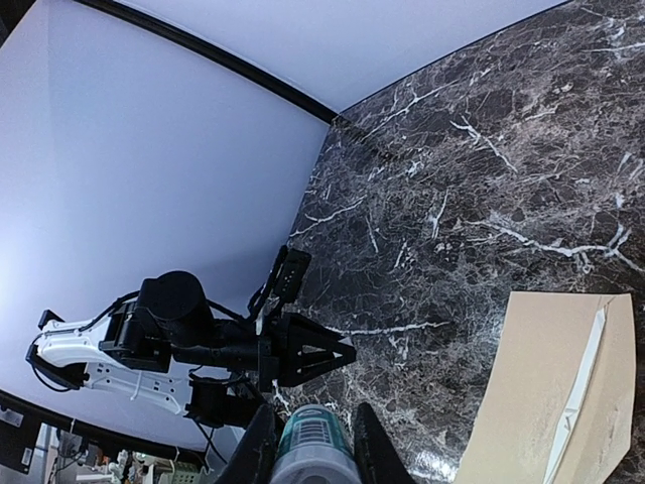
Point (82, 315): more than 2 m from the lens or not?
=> No
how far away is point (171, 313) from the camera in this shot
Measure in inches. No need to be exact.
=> 12 in from the camera.
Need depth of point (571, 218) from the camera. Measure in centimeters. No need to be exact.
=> That's 26 cm.
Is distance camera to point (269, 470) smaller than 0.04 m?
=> No
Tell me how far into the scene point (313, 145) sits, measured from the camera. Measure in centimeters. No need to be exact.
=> Estimated at 94 cm.
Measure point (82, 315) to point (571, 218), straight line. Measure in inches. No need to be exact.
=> I get 35 in.
